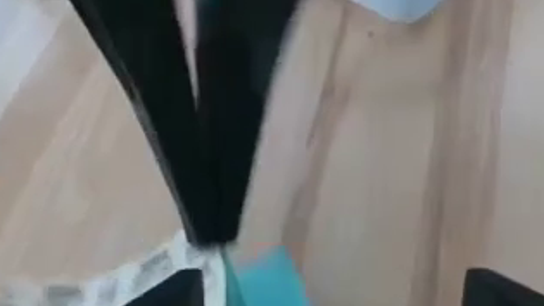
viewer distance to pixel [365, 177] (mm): 197
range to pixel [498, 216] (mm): 170
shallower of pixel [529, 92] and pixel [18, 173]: pixel [529, 92]
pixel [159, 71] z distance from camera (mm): 121
